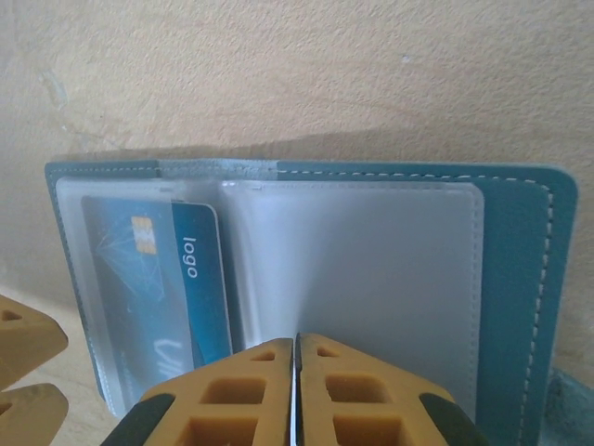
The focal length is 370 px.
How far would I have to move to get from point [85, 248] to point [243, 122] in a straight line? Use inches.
2.8 inches
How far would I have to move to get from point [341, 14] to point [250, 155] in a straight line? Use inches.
1.6 inches
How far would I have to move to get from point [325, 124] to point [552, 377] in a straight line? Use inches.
3.0 inches
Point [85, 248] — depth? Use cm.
12.2 centimeters
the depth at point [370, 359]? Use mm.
77 millimeters
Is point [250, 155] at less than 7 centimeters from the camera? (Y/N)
N
